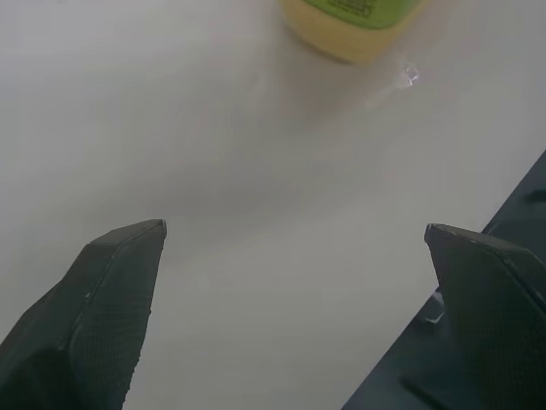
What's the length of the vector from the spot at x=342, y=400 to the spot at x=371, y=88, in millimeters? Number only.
158
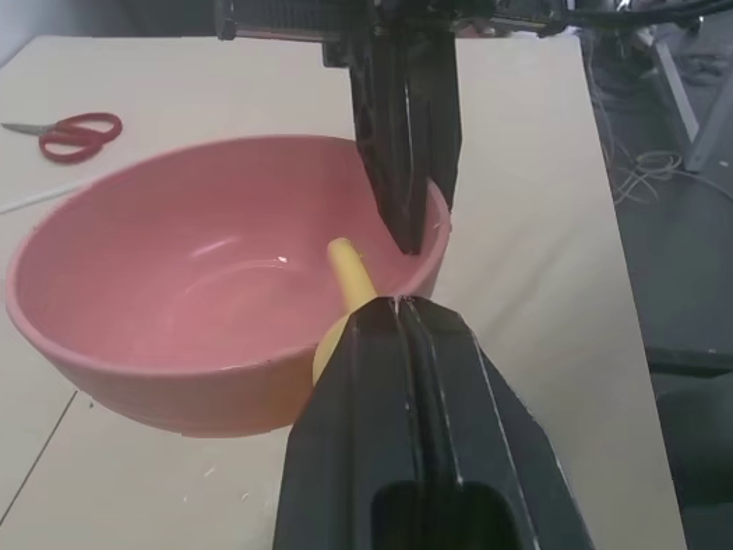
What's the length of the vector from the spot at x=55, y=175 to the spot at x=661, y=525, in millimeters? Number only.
589
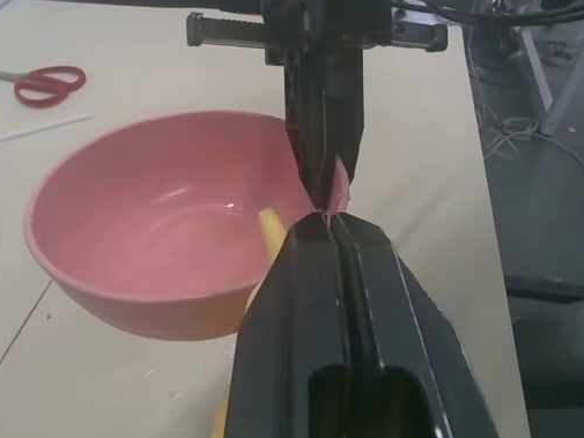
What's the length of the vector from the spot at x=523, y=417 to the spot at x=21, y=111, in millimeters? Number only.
612
